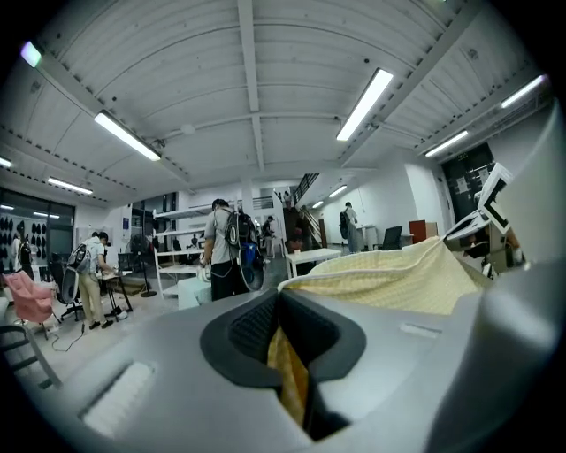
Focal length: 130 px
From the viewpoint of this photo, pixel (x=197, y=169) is 2.79 meters away.
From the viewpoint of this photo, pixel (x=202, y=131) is 1.71 meters away.
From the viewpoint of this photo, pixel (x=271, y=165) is 3.08 meters away.
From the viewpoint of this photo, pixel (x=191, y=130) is 1.35 meters away.
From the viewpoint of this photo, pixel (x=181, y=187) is 2.95 meters away.
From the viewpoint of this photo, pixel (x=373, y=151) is 2.71 meters away.
